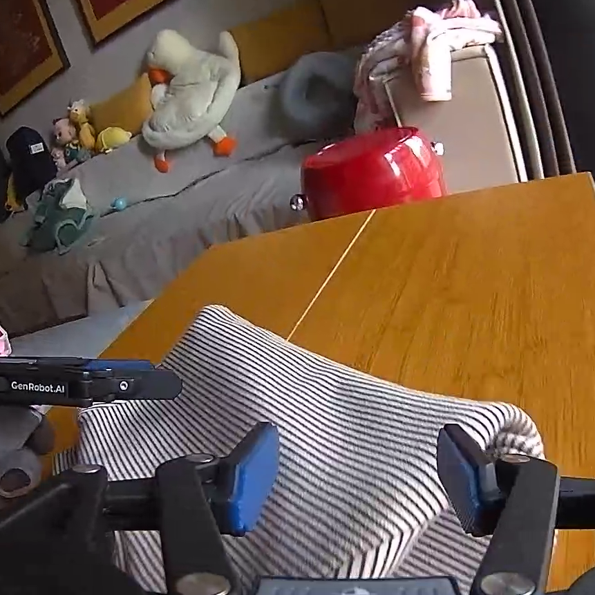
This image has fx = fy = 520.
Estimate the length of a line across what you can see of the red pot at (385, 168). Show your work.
Physical size ≈ 24.4 cm
Edges: (301, 183), (439, 157)
Size in the image = sqrt((439 - 301)^2 + (183 - 157)^2) = 140 px
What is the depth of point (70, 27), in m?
1.938
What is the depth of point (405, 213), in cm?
59.1
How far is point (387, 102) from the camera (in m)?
1.088
